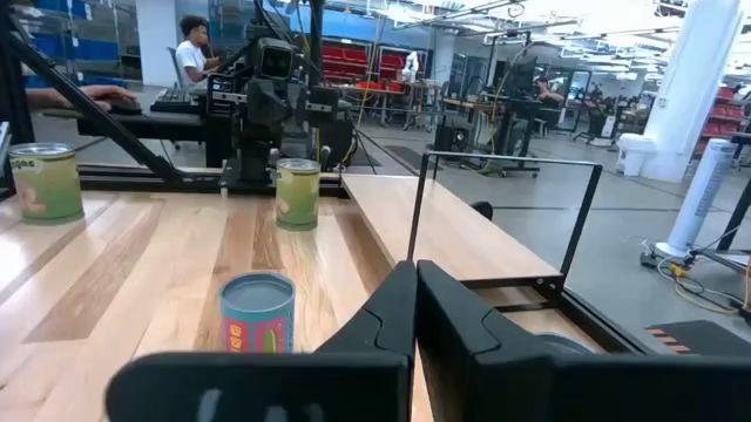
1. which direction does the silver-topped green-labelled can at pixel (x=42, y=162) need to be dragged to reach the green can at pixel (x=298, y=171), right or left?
right
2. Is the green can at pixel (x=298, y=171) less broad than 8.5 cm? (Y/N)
Y
